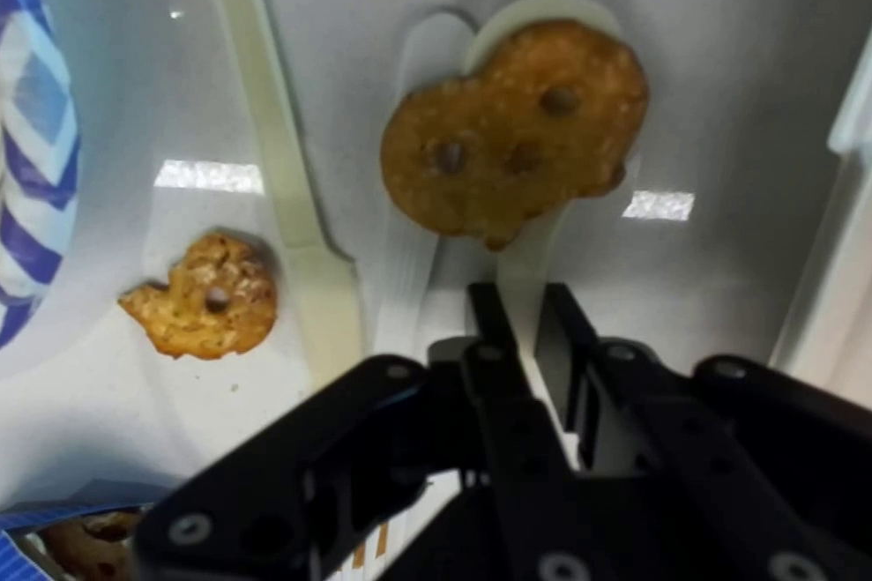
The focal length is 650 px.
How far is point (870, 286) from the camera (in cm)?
17.1
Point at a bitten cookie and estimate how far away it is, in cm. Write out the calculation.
Location: (509, 138)
Endpoints: (399, 207), (640, 66)
Size in pixels = sqrt((640 - 399)**2 + (207 - 66)**2) = 279 px
Actual size ~ 6.1 cm
Distance = focal length * actual size / size in pixels = 650 * 6.1 / 279 = 14.2 cm
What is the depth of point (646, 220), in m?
0.165
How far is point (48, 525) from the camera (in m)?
0.184
